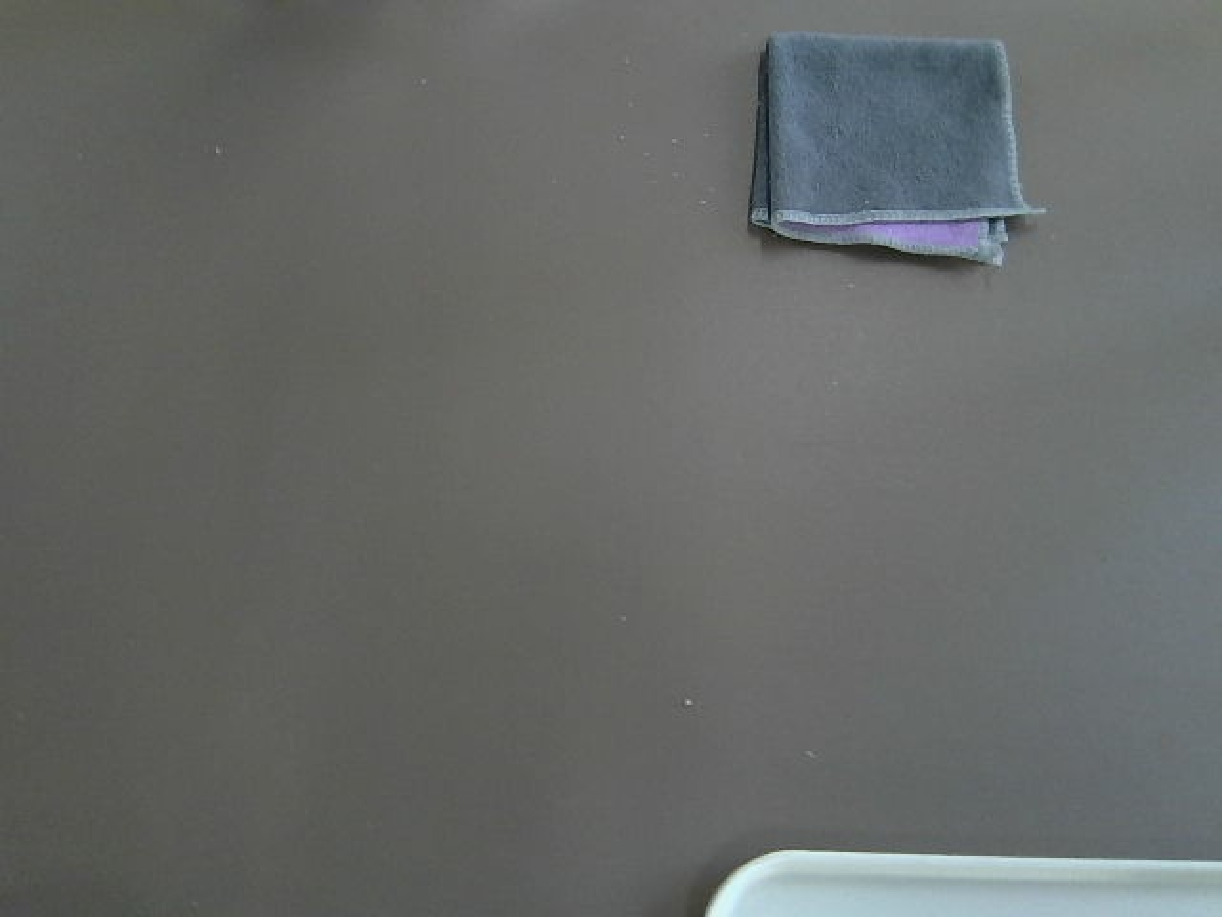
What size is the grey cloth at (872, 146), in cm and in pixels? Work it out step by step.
Physical size ≈ 13.0 cm
Endpoints: (755, 142), (1016, 153)
Size in the image = √((1016 - 755)² + (153 - 142)²) = 261 px
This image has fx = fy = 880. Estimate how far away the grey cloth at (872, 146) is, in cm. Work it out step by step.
Distance from the camera = focal length × physical size / size in the image = 880 × 13.0 / 261 = 43.8 cm
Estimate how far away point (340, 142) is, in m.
0.455
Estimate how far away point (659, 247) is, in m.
0.432
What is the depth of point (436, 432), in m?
0.399
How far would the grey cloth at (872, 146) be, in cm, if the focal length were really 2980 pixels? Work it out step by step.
Distance from the camera = focal length × physical size / size in the image = 2980 × 13.0 / 261 = 148.4 cm
